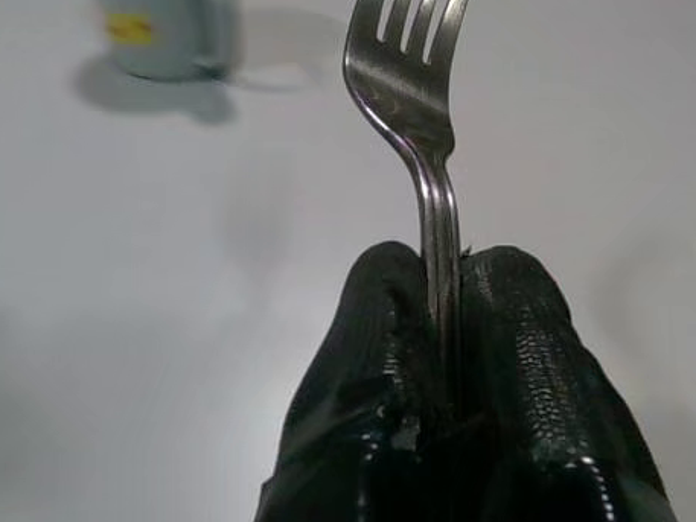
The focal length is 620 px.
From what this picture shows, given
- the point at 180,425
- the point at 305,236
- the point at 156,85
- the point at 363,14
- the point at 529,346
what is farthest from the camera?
the point at 156,85

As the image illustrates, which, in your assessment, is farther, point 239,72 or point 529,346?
point 239,72

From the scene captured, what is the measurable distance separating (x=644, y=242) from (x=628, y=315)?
0.045 metres

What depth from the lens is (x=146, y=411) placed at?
0.645ft

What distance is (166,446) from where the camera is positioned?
0.188m

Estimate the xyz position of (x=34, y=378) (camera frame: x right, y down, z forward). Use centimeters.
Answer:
(-9.9, 3.7, 20.5)

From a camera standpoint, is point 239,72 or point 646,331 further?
point 239,72

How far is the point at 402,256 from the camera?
0.086 m

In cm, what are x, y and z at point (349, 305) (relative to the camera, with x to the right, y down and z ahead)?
(0.0, 0.5, 7.8)

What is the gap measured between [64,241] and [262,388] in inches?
4.20

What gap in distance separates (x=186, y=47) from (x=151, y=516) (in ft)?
0.787

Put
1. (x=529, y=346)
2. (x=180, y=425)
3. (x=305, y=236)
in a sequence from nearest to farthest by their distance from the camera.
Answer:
(x=529, y=346)
(x=180, y=425)
(x=305, y=236)

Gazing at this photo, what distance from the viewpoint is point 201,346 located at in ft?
0.701

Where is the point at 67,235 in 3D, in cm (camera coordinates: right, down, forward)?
(-11.0, -1.1, 25.1)

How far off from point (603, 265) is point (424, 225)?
171 millimetres

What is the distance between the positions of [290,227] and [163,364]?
76 millimetres

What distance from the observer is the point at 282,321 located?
222mm

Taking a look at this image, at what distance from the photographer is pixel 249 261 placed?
0.242 metres

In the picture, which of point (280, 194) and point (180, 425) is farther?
point (280, 194)

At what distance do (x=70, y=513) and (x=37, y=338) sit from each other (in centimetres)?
6.6

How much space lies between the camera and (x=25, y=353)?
0.211 metres

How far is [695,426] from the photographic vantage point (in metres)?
0.194

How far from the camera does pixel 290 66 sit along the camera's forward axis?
355 millimetres
